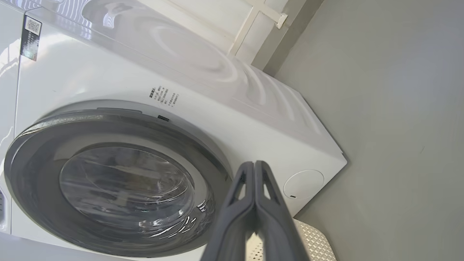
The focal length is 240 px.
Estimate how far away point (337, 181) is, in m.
0.580
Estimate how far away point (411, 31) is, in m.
0.542
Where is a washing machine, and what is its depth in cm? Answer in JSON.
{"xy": [110, 118], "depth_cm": 36.9}
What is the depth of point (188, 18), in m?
1.027
